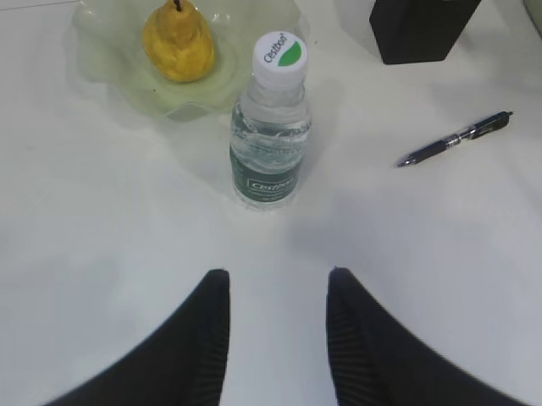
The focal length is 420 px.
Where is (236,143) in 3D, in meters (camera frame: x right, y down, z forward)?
(-0.025, -0.033, 0.301)

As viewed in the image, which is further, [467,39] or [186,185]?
[467,39]

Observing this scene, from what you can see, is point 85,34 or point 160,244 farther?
point 85,34

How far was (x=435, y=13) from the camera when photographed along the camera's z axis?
41.3 centimetres

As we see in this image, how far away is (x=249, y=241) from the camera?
0.373 m

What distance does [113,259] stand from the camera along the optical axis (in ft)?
1.179

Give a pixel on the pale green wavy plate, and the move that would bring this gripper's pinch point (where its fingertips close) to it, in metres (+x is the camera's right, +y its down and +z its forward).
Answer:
(111,63), offset (-0.158, -0.154, 0.289)

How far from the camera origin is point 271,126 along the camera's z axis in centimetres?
27.1

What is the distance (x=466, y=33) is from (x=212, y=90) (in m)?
0.314

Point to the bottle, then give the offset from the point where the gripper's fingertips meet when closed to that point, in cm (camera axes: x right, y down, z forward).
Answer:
(269, 136), offset (-0.3, -6.7, 15.7)

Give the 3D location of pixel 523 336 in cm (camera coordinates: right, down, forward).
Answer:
(21.3, 12.4, 35.5)

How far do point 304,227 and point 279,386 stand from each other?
0.133m

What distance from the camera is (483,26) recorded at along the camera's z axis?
0.510 meters

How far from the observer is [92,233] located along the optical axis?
368 millimetres

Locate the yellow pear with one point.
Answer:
(179,43)

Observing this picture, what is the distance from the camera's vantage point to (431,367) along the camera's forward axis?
2.83 inches

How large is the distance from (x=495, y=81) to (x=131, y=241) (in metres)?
0.425

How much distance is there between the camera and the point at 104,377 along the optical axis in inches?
2.73

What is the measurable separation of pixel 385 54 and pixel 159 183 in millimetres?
283

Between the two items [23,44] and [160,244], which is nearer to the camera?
[160,244]
